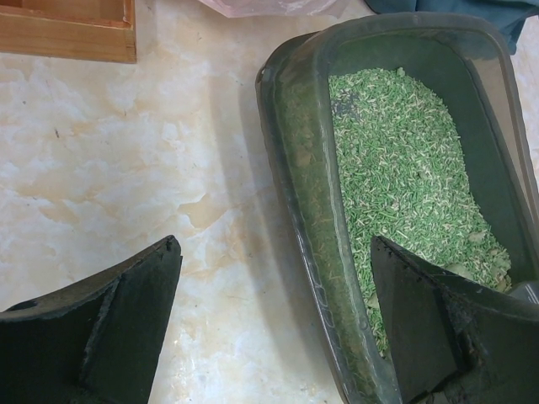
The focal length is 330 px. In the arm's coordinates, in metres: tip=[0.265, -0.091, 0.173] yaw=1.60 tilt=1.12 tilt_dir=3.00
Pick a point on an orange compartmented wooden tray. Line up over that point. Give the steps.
Orange compartmented wooden tray: pixel (94, 29)
Where the gripper would land: (220, 260)
Error right in the picture: about -0.111 m
Error up in the picture: about 0.169 m
Picture right, in the arm's axes = (cos(yaw), sin(yaw)) = (cos(1.60), sin(1.60)) = (-0.029, 1.000)
Picture up, in the arm's axes = (-sin(yaw), cos(yaw)) = (-1.000, -0.029)
Move = error right * picture right + error up * picture up = -0.111 * (-0.029, 1.000) + 0.169 * (-1.000, -0.029) = (-0.166, -0.116) m
New position = tip + move = (0.265, -0.091) + (-0.166, -0.116) = (0.099, -0.207) m
Distance to move = sqrt((-0.166)^2 + (-0.116)^2) = 0.203 m
Lined up before moving (within 0.02 m)? 0.203 >= 0.02, so no
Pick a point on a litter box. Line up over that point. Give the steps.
Litter box: pixel (456, 54)
Where the gripper would land: (220, 260)
Error right in the picture: about 0.229 m
Error up in the picture: about 0.213 m
Picture right, in the arm's axes = (cos(yaw), sin(yaw)) = (cos(1.60), sin(1.60)) = (-0.029, 1.000)
Picture up, in the arm's axes = (-sin(yaw), cos(yaw)) = (-1.000, -0.029)
Move = error right * picture right + error up * picture up = 0.229 * (-0.029, 1.000) + 0.213 * (-1.000, -0.029) = (-0.220, 0.223) m
New position = tip + move = (0.265, -0.091) + (-0.220, 0.223) = (0.045, 0.132) m
Distance to move = sqrt((-0.220)^2 + 0.223^2) = 0.313 m
Lined up before moving (within 0.02 m)? 0.313 >= 0.02, so no
